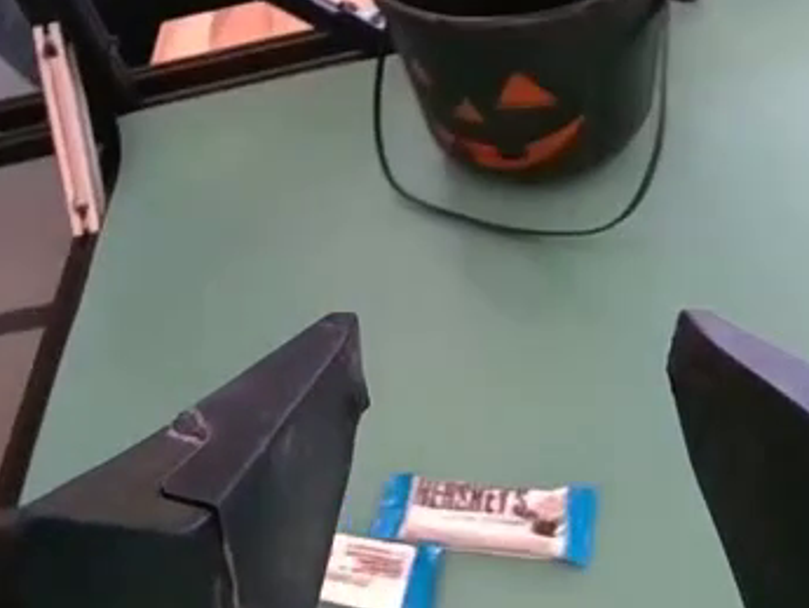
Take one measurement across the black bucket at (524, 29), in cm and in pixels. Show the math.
Physical size ~ 15.2 cm
Edge pixels: (390, 34), (664, 34)
Size in the image = 664 - 390 = 274 px
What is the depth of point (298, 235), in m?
0.494
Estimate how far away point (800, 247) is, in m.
0.421
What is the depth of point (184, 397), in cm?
41.7
